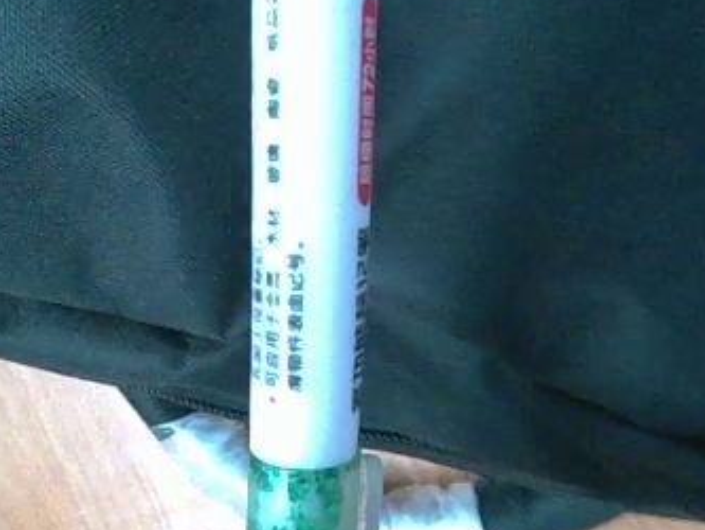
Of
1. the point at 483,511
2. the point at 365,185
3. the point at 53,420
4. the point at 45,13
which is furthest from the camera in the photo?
the point at 53,420

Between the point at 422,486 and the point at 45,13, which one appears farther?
the point at 422,486

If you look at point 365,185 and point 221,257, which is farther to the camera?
point 221,257

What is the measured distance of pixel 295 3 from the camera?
0.240 feet

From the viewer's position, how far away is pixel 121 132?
122mm

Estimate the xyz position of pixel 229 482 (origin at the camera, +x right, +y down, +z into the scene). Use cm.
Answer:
(-3.5, 6.1, 23.0)

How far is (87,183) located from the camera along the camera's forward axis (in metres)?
0.126

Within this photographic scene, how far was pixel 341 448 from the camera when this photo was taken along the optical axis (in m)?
0.083

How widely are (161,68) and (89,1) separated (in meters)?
0.014

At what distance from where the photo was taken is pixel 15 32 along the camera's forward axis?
11.8 cm

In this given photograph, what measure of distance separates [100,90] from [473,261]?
61 millimetres

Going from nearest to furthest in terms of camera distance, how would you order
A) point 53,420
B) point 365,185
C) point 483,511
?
1. point 365,185
2. point 483,511
3. point 53,420

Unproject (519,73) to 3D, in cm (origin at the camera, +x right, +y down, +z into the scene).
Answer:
(2.4, -2.8, 12.4)

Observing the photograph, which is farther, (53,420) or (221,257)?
(53,420)

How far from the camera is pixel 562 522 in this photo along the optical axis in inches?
7.51

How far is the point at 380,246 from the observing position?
0.129 metres

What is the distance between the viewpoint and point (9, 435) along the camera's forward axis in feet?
0.878

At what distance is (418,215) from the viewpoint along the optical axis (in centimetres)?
12.8

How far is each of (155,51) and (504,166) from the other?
0.054 metres

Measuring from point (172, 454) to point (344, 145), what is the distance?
0.186 m

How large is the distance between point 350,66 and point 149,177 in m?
0.057

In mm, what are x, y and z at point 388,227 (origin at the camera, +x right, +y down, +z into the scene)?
(5, -6, 128)

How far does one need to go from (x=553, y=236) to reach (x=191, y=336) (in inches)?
2.31
